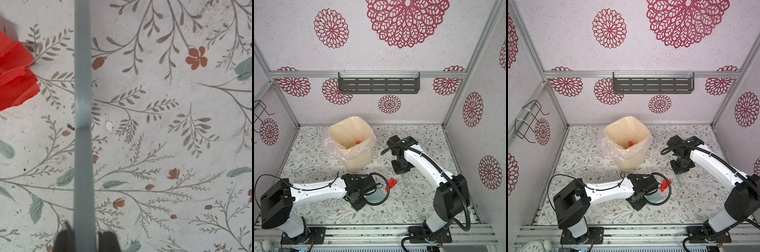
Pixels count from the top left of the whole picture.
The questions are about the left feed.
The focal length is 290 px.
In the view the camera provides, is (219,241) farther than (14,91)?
Yes

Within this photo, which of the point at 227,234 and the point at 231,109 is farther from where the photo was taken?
the point at 227,234

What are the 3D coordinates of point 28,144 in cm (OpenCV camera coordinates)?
(-8.0, 1.3, 23.4)

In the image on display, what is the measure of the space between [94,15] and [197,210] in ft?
0.695

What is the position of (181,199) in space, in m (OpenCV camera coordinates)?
(0.051, 0.064, 0.306)

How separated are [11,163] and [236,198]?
0.732 feet

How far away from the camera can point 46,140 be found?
237 millimetres

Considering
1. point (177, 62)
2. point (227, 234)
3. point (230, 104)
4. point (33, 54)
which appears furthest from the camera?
point (227, 234)

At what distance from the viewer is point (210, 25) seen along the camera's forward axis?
22.8cm

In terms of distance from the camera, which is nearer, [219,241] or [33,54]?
[33,54]

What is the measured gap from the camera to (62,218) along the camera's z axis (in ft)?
0.912

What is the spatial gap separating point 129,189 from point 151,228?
5.6 cm

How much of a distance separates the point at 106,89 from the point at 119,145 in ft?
0.167

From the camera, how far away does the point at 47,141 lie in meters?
0.238

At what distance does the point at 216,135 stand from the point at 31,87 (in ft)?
0.555

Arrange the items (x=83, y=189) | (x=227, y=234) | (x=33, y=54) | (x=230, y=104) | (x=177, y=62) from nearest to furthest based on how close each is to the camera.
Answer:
(x=83, y=189) < (x=33, y=54) < (x=177, y=62) < (x=230, y=104) < (x=227, y=234)

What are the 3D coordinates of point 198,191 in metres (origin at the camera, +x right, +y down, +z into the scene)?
(0.068, 0.056, 0.307)

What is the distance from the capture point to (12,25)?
0.615ft

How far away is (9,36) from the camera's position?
190 mm

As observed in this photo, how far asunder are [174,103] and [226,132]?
0.062 m

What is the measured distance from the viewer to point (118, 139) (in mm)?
254

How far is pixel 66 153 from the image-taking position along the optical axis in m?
0.248

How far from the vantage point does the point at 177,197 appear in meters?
0.303
